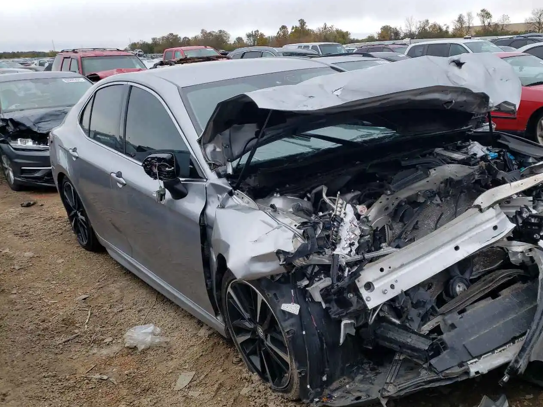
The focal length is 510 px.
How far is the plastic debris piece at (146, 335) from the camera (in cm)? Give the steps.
Endpoints: (124, 345), (168, 338)
True size ≈ 32.2 cm
Apparent size = sqrt((168 - 124)^2 + (345 - 338)^2) = 45 px
Depth = focal length * true size / apparent size = 510 * 32.2 / 45 = 364.9 cm
